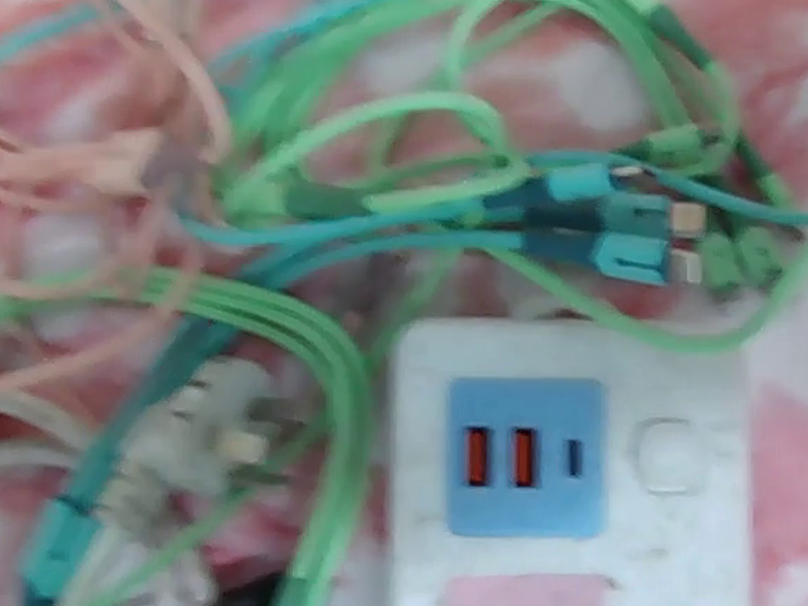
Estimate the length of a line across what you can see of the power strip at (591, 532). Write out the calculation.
True size: about 7.7 cm
Edge pixels: (392, 531), (750, 533)
Size in pixels = sqrt((750 - 392)^2 + (533 - 531)^2) = 358 px
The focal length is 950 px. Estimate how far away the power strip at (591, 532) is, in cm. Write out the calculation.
Depth = focal length * true size / size in pixels = 950 * 7.7 / 358 = 20.4 cm
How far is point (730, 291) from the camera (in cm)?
23.8
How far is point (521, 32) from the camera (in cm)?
25.0
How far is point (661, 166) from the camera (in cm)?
23.2
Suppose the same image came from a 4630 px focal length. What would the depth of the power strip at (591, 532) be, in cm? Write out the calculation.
Depth = focal length * true size / size in pixels = 4630 * 7.7 / 358 = 99.6 cm
